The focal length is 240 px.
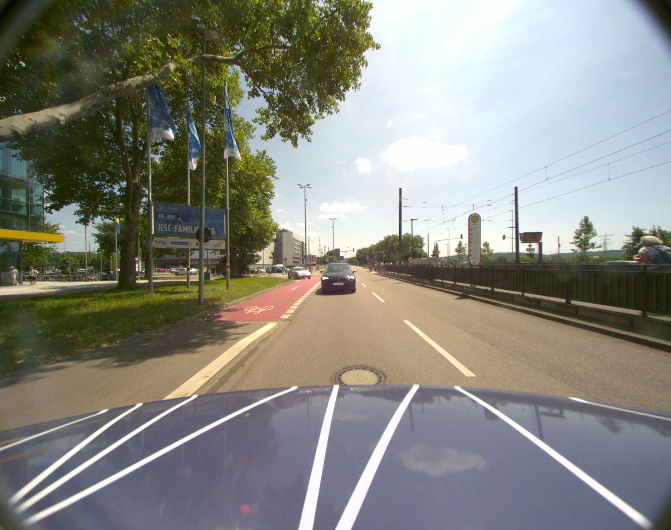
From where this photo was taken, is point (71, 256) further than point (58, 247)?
Yes

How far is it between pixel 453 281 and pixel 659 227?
7075 cm

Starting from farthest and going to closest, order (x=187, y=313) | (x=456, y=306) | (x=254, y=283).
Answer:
(x=254, y=283)
(x=456, y=306)
(x=187, y=313)

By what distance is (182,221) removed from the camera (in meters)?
11.3

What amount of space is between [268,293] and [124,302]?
254 inches

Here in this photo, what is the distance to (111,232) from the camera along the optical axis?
35.3 meters

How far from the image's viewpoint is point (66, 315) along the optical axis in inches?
264

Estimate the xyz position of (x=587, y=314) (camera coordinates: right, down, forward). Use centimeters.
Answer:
(587, 109, 552)

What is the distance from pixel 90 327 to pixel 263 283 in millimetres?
12870

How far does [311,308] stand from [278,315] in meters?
1.42

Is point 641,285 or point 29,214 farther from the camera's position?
point 29,214

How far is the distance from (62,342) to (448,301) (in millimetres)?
11161

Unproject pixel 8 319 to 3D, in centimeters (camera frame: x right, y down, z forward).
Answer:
(-891, 141, 640)

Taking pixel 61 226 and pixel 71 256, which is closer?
pixel 61 226

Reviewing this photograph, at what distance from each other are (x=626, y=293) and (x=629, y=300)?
13 centimetres

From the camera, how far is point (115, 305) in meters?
8.77

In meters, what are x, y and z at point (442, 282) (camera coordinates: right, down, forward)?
(5.75, 0.81, 12.79)

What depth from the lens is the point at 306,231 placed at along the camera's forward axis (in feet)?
123

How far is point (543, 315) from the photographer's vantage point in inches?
246

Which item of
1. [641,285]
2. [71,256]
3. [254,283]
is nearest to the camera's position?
[641,285]

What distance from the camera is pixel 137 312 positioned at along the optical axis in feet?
24.1

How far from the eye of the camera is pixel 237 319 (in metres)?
7.48

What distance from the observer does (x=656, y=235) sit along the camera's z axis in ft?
156
